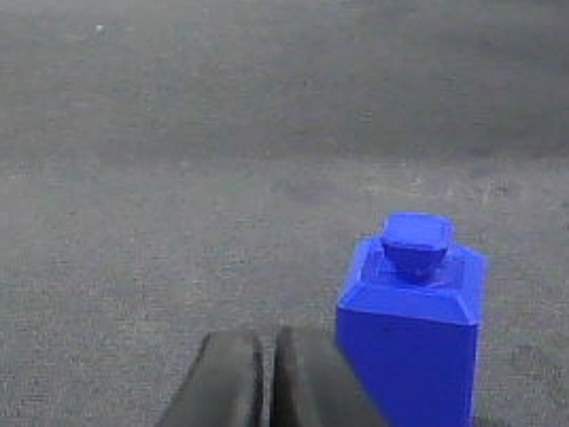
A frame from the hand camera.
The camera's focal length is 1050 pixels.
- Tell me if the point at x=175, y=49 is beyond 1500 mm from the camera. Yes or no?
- no
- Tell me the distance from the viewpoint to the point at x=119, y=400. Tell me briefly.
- 416 mm from the camera.
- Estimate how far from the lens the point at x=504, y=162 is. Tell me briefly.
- Looks like 623 mm.
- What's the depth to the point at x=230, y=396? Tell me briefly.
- 104 mm.
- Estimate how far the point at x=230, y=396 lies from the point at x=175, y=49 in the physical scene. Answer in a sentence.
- I'd say 719 mm.
